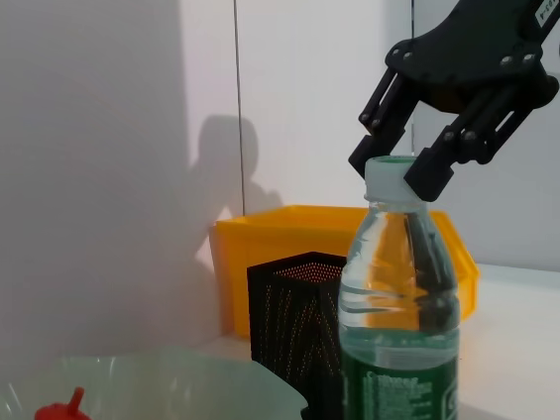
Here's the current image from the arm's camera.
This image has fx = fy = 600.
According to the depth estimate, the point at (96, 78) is 488 mm from the camera.
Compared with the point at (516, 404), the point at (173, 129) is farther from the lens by 101 mm.
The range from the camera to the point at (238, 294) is 612 mm.
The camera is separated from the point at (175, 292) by 569 mm.
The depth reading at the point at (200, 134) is 587 mm.
